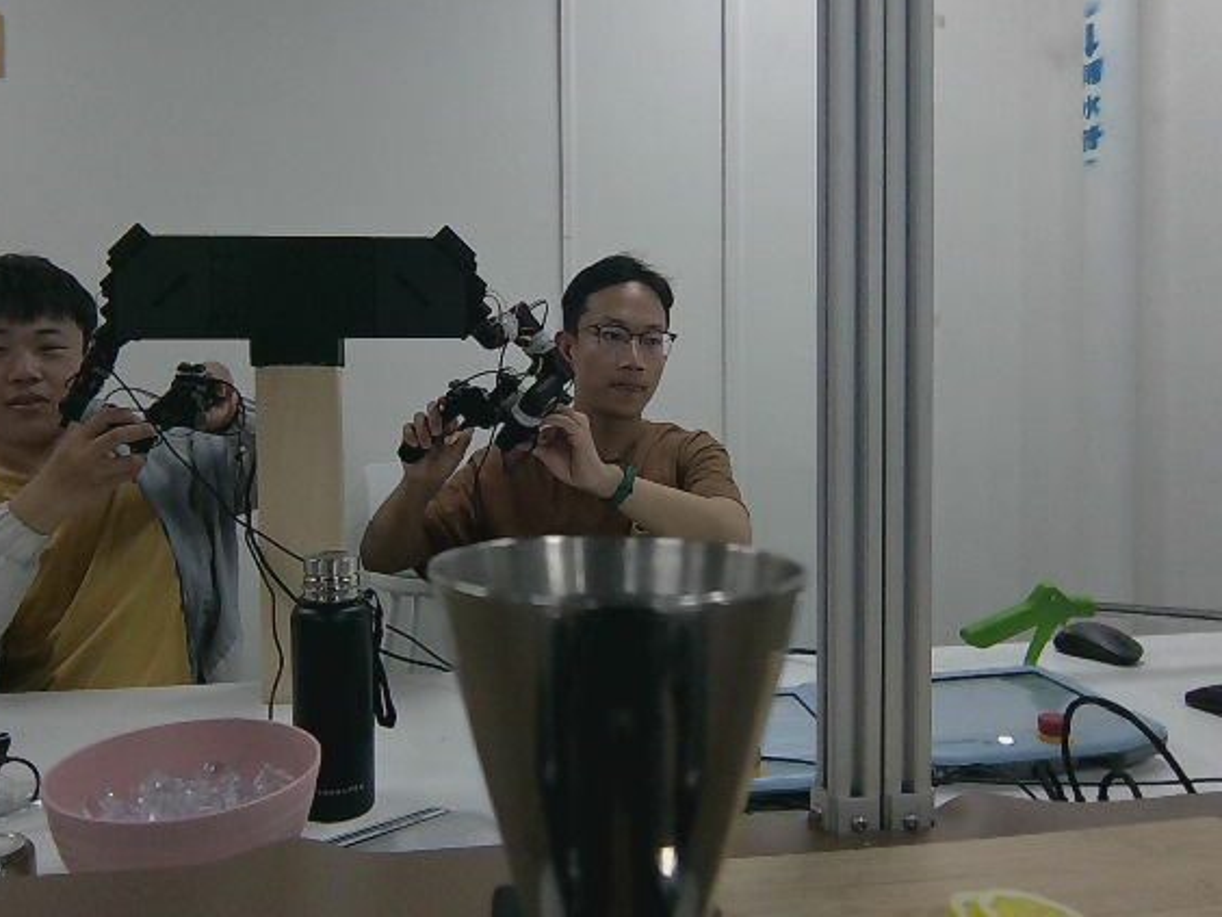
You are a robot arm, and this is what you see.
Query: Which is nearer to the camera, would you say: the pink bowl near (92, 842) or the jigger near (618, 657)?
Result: The jigger.
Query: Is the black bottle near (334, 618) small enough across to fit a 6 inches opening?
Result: Yes.
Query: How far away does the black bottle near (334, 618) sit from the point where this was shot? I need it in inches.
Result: 34.1 inches.
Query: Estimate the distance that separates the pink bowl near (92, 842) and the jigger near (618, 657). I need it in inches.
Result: 25.3 inches.
